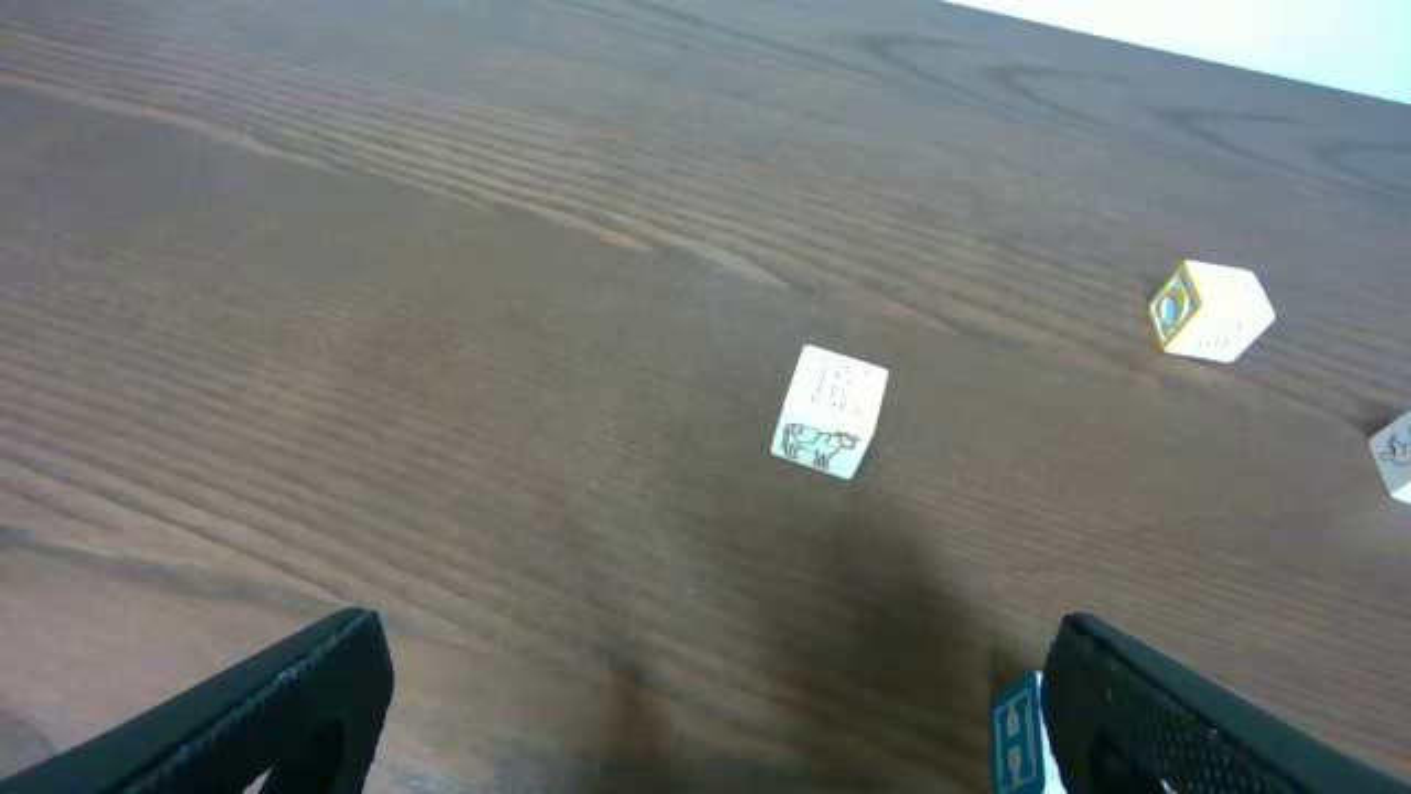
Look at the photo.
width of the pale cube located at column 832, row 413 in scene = 3.0 cm.
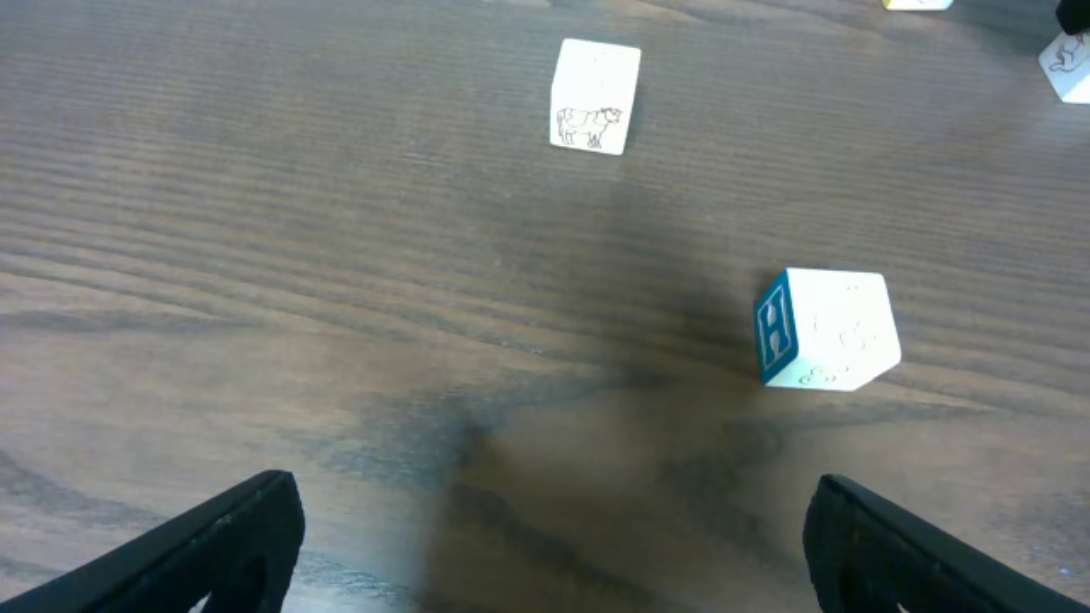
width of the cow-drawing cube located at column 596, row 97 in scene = 3.1 cm.
